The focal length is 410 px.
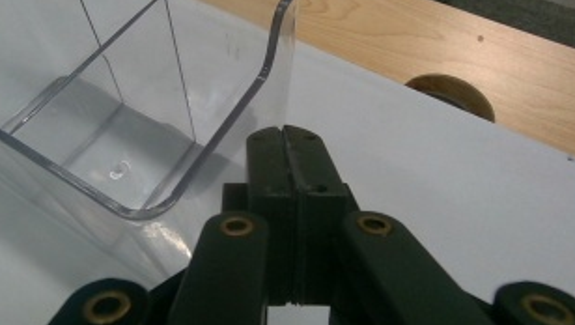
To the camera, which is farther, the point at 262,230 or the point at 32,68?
the point at 32,68

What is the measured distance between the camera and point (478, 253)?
0.541ft

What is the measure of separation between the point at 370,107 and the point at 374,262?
140mm

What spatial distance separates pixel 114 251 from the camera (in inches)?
5.37

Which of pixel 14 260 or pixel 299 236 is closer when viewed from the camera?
pixel 299 236

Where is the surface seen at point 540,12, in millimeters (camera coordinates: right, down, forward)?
(715, -430, 1207)

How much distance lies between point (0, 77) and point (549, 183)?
0.254m

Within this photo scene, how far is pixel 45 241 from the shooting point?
0.151m

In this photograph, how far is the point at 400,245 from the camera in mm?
69

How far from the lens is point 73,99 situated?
18.5 cm

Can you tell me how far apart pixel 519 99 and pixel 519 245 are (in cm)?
9.9

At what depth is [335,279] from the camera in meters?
0.080

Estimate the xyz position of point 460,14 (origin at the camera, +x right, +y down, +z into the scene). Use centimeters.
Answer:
(10.9, -9.5, 26.5)

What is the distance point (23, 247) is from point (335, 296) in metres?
0.132

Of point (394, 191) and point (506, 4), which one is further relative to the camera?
point (506, 4)

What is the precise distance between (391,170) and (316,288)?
0.354 feet

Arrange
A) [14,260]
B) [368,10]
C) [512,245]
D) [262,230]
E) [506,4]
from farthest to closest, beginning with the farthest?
1. [506,4]
2. [368,10]
3. [512,245]
4. [14,260]
5. [262,230]

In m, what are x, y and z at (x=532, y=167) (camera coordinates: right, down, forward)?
(0.105, 0.002, 0.186)

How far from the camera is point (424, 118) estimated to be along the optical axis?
0.641 feet

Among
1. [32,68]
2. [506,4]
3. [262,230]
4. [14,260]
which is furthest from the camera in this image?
[506,4]

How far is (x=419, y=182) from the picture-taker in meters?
0.178

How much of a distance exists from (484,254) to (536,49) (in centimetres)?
15.3

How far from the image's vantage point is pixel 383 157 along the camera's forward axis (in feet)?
0.600
